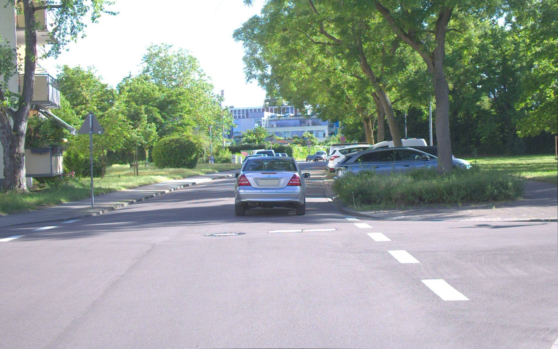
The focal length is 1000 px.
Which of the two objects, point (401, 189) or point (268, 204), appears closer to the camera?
point (268, 204)

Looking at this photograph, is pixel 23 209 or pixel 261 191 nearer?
pixel 261 191

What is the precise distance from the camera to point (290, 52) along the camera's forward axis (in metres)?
47.1

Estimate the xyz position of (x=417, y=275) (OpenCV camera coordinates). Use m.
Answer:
(1.70, 1.26, 12.08)

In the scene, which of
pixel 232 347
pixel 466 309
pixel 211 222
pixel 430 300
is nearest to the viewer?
pixel 232 347

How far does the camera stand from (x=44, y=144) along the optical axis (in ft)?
123

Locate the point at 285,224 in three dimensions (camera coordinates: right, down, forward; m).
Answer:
(0.18, 1.13, 21.27)

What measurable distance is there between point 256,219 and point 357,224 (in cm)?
326

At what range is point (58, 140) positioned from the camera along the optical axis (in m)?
38.0

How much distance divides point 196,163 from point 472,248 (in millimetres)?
65934

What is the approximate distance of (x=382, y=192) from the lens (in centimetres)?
2611

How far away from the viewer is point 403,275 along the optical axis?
476 inches

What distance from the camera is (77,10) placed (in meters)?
34.9

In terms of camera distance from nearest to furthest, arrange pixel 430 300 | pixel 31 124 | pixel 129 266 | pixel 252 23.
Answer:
pixel 430 300 → pixel 129 266 → pixel 31 124 → pixel 252 23

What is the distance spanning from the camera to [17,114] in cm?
3558

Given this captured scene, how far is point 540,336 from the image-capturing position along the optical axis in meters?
8.15

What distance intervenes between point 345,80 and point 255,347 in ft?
156

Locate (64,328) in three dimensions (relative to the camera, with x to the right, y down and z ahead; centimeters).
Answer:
(-189, 138, 881)

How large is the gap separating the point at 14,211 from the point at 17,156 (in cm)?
799

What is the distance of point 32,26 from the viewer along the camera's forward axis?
123 ft

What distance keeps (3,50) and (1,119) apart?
247cm

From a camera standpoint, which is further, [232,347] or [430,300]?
[430,300]

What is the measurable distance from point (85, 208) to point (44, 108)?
885 centimetres
